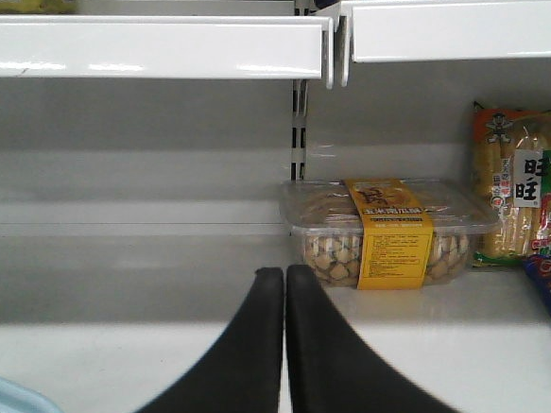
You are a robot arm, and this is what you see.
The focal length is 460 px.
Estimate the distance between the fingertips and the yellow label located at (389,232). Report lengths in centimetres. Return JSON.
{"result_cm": 40.0}

